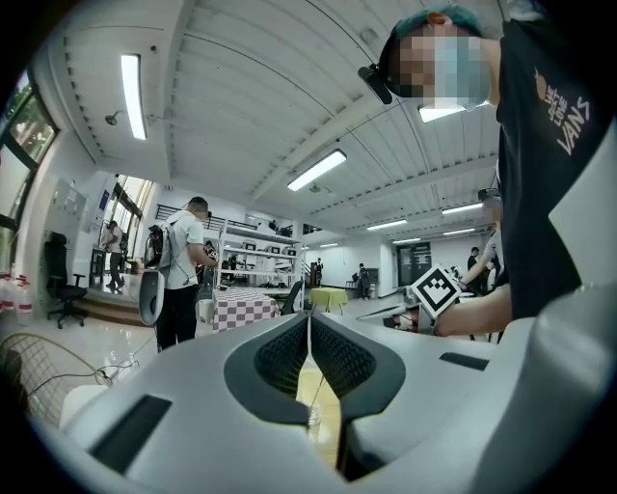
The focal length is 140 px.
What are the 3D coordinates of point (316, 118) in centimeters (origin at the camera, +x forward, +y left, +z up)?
(154.9, -9.3, 166.4)

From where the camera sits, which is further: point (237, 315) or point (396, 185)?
point (396, 185)

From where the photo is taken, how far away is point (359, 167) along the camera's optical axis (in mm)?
2463

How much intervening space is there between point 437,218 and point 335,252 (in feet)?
13.497

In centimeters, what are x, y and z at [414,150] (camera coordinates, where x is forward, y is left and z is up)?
(185.3, -172.8, 156.0)

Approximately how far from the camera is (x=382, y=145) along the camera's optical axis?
1883 millimetres

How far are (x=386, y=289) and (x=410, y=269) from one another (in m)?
1.495

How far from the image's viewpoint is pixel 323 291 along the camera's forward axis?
3.462 metres

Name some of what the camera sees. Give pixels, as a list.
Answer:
- clear glass cup (313,417)
- thin spoon handle (319,388)
- backpack (154,247)

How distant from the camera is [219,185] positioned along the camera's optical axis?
308.3 centimetres

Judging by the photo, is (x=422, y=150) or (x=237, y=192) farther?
(x=237, y=192)

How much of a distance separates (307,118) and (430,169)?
2487 millimetres

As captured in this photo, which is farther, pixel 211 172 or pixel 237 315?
pixel 211 172

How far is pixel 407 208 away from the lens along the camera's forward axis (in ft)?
12.853

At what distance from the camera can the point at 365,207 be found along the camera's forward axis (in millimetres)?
4093

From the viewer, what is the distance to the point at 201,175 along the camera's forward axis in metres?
2.589

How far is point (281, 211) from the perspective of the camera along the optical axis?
4.212 metres

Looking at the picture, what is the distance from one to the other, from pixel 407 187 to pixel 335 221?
2.760 metres
